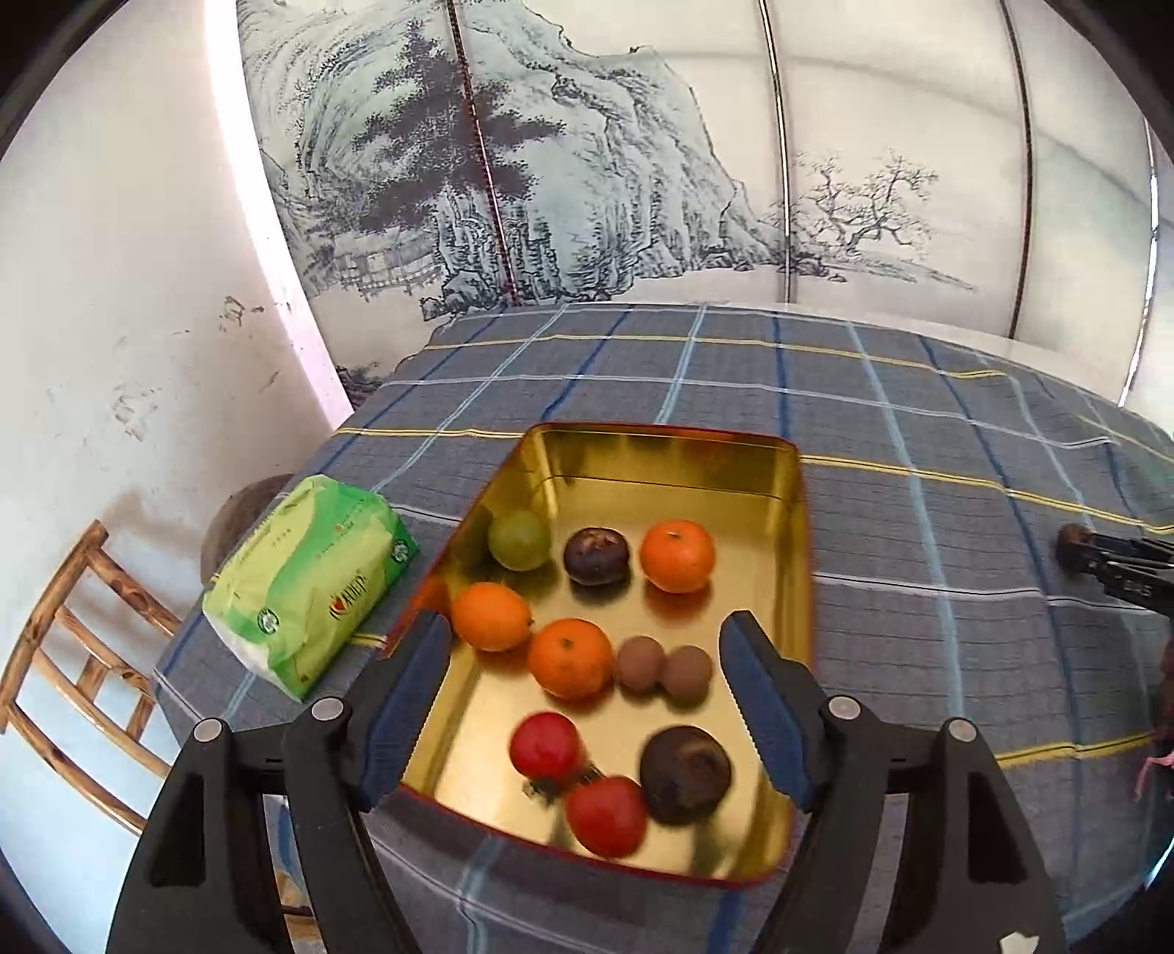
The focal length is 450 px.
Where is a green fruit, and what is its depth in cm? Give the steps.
Pixel: (519, 540)
Edge pixels: (487, 540), (551, 540)
Apparent size = 551 - 487 = 64 px
Physical size ≈ 3.6 cm
Distance = focal length × physical size / apparent size = 450 × 3.6 / 64 = 25.3 cm
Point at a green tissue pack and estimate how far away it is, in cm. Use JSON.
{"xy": [309, 580], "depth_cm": 21.9}
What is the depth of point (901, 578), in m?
0.22
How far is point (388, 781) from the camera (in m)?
0.07
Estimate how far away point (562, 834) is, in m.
0.15
